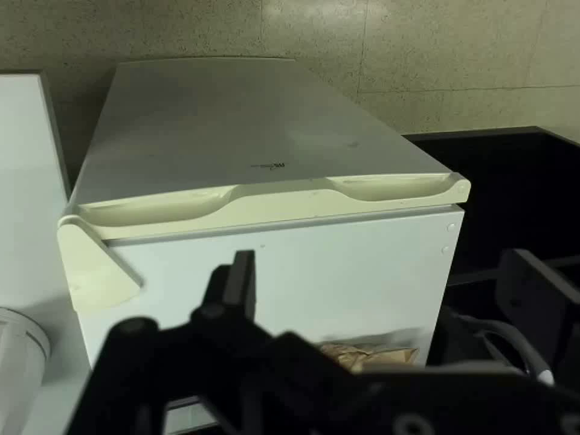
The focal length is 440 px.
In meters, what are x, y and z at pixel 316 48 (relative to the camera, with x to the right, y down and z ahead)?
(0.054, -0.342, 0.894)

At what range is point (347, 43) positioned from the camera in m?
0.905

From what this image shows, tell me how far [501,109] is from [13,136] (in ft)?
3.372

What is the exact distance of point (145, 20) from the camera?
787 millimetres

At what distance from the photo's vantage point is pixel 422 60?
0.967 m

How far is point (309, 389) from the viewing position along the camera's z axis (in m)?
0.083

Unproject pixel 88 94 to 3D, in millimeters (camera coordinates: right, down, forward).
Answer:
(-368, -225, 819)

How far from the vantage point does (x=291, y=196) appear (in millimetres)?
395

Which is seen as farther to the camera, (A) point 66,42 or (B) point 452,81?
(B) point 452,81

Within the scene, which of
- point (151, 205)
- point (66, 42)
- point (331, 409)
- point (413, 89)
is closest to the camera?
point (331, 409)

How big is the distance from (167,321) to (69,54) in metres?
0.589

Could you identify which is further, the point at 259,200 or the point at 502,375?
the point at 259,200

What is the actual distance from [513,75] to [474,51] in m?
0.131

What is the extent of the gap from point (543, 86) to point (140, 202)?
3.515 feet

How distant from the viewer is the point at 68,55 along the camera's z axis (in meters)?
0.781

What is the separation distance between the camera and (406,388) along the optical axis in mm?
90

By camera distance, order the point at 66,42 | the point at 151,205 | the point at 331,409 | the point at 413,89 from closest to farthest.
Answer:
the point at 331,409, the point at 151,205, the point at 66,42, the point at 413,89

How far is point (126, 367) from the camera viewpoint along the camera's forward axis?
9.4 cm

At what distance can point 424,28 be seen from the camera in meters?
0.935

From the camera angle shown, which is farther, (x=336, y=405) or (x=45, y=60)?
(x=45, y=60)

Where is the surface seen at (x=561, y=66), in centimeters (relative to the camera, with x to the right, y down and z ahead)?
(65.7, -36.5, 106.5)

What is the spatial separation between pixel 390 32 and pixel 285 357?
94.9 cm

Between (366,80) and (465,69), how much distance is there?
0.794 ft
